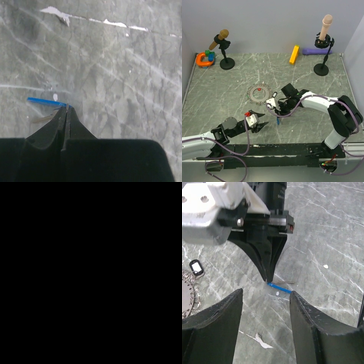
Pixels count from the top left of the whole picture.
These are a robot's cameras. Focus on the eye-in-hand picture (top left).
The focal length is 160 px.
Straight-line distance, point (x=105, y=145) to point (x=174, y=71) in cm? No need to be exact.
~17 centimetres.
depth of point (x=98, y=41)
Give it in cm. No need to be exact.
~17 centimetres.
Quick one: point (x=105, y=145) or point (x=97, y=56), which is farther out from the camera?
Point (x=97, y=56).
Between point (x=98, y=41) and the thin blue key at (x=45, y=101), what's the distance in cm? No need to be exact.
~8 centimetres.
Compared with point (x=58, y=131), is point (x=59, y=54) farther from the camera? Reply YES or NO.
YES.
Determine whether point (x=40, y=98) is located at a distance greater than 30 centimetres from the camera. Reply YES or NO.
NO.
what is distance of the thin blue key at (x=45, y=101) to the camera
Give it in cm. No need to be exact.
~17 centimetres.
